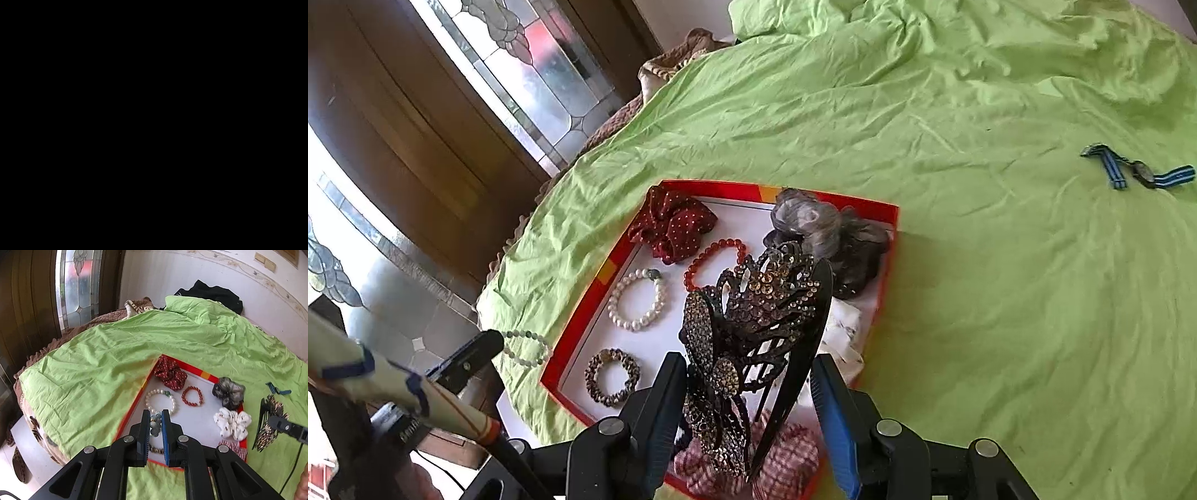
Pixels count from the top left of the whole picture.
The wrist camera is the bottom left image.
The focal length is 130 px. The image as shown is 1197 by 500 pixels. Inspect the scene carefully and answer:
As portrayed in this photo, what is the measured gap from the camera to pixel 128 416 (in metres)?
0.22

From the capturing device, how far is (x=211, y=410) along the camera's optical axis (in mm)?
287

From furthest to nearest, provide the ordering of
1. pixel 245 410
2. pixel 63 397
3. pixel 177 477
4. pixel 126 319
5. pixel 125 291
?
pixel 125 291 → pixel 126 319 → pixel 245 410 → pixel 63 397 → pixel 177 477

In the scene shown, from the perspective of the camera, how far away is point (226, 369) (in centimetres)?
43.9

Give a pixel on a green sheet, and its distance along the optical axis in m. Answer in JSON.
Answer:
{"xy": [90, 370], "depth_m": 0.287}

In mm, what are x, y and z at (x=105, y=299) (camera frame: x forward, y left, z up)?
(885, 396, 630)

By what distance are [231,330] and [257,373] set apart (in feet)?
0.82

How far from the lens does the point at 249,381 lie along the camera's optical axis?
0.42 metres

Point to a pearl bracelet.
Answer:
(160, 400)

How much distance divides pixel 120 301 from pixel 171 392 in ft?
3.52

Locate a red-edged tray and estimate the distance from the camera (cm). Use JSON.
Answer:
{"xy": [201, 373], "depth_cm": 35.5}

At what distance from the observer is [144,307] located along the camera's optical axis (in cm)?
66.6

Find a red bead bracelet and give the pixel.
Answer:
(192, 396)

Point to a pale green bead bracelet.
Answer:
[154, 424]

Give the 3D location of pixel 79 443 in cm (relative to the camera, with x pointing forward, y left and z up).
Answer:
(17.8, 13.3, -12.0)

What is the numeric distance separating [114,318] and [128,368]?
386 millimetres

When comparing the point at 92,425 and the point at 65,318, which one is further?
the point at 65,318

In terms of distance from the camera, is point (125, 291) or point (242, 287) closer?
point (242, 287)

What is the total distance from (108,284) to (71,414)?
1027 millimetres

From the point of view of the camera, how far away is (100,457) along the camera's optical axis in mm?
63

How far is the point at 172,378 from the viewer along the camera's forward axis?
30.1 centimetres

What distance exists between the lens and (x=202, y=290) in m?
0.62
